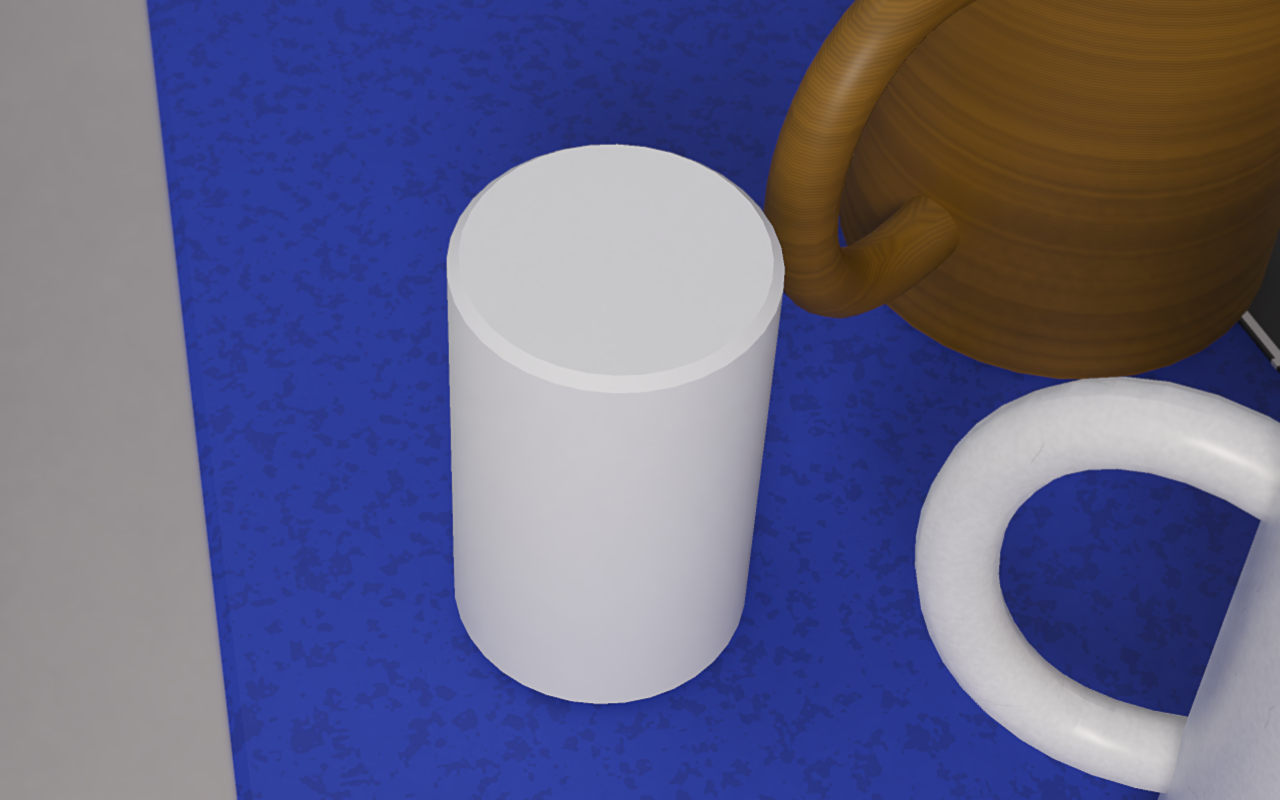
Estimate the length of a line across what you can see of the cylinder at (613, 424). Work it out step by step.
Real size ≈ 3.9 cm
Endpoints: (451, 424), (766, 424)
Size in the image = 766 - 451 = 315 px
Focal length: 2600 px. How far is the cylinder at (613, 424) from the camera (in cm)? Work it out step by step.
Distance from the camera = focal length × real size / size in the image = 2600 × 3.9 / 315 = 32.2 cm
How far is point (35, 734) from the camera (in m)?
1.10
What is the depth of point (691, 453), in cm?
31.3
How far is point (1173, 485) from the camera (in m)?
0.38
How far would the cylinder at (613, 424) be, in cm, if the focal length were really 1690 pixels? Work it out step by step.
Distance from the camera = focal length × real size / size in the image = 1690 × 3.9 / 315 = 20.9 cm
